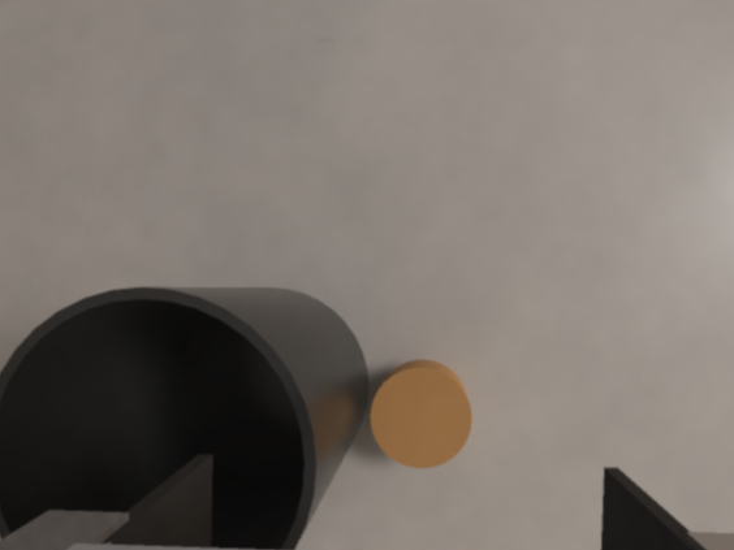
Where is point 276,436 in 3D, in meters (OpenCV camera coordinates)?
(-0.040, 0.072, 0.216)

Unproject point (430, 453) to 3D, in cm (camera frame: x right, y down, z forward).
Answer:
(2.5, 7.1, 18.8)

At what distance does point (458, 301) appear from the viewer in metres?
0.21

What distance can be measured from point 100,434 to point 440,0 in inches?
8.59

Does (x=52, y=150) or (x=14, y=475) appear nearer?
(x=14, y=475)

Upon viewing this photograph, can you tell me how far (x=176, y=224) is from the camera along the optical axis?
0.23 metres

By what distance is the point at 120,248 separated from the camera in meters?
0.23

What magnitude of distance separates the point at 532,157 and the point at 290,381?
0.15m

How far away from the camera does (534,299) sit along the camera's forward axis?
20.5 centimetres

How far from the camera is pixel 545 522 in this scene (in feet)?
0.66

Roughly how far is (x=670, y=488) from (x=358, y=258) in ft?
0.55

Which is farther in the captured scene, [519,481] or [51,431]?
[519,481]

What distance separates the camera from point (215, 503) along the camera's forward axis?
18.9 centimetres

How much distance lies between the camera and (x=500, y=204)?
0.21 metres

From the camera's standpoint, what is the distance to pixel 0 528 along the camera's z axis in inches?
5.15

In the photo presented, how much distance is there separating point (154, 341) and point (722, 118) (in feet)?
0.82
